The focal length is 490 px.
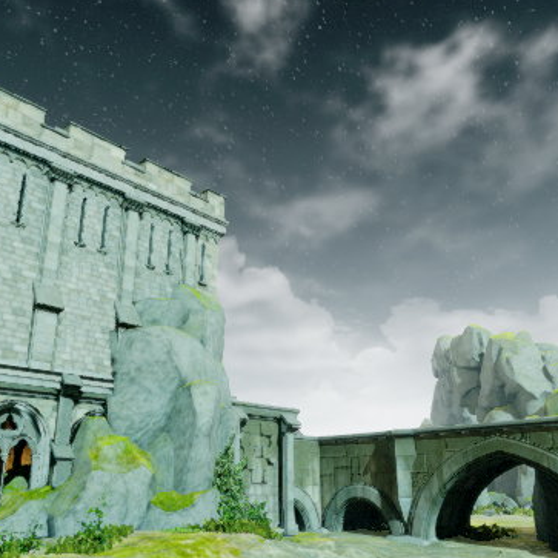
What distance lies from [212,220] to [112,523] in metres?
15.1

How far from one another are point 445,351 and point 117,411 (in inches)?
2238

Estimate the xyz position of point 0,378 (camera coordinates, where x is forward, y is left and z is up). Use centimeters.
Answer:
(1601, 930, -342)

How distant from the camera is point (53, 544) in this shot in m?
13.2

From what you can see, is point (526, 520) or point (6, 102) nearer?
point (6, 102)

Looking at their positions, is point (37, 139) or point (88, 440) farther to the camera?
point (37, 139)

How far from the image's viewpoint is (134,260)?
2156 cm

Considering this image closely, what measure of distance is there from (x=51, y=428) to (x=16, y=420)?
1167 mm

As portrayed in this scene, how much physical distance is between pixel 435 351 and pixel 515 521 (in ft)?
151

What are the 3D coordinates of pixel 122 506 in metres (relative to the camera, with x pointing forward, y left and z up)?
(15.65, 5.29, -7.71)

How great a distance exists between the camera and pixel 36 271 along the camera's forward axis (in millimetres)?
18518

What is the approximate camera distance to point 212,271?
24.9 meters

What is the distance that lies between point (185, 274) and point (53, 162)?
23.3 ft

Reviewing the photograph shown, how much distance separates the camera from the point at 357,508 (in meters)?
25.1

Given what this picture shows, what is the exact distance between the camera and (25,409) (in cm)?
1648

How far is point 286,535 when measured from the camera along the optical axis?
22.2m

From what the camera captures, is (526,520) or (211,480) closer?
(211,480)

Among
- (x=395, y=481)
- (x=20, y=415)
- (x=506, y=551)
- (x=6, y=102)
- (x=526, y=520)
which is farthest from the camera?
(x=526, y=520)

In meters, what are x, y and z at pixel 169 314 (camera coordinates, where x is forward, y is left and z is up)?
(20.85, 4.66, -1.64)

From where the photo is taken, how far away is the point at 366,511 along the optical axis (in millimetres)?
25787

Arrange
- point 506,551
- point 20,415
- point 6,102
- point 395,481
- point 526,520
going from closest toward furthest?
point 20,415
point 506,551
point 6,102
point 395,481
point 526,520

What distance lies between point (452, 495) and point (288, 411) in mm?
8733

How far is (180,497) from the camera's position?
1675 cm
